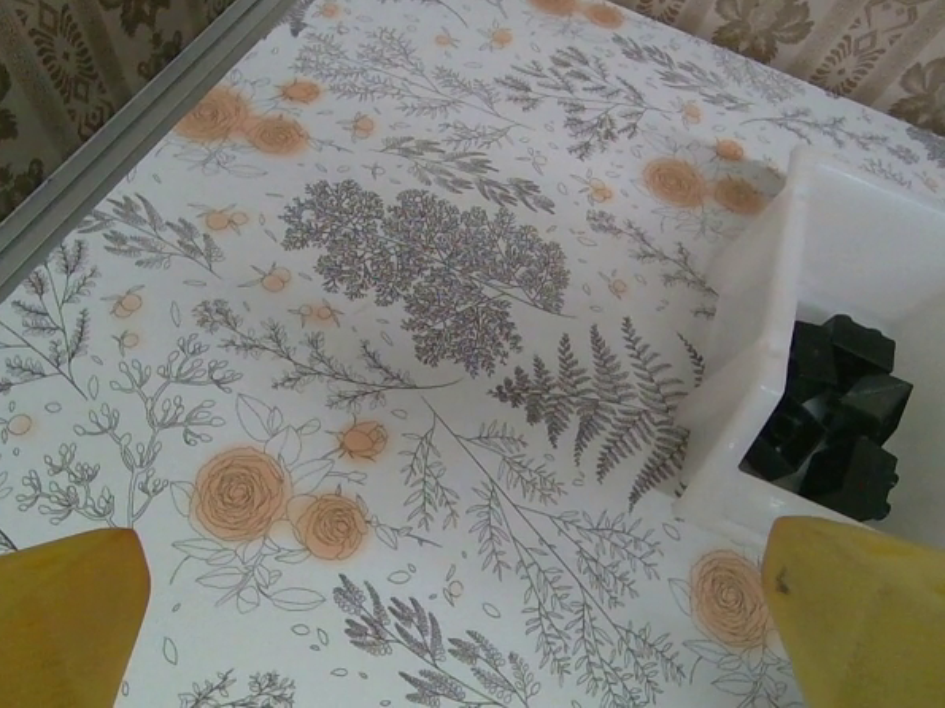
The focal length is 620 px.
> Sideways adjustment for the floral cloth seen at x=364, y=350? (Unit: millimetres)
40 mm left
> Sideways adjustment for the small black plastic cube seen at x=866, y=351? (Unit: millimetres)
204 mm right
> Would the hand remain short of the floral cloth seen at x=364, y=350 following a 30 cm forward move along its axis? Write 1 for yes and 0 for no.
0
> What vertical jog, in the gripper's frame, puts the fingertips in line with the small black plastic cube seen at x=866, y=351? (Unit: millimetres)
69 mm down
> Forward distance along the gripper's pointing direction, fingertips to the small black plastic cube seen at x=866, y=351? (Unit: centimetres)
19.5 cm
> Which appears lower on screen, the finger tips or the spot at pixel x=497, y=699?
the spot at pixel x=497, y=699
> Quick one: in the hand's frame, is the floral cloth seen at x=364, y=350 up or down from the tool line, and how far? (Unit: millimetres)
68 mm down
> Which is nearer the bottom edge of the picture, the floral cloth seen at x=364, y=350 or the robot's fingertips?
the robot's fingertips
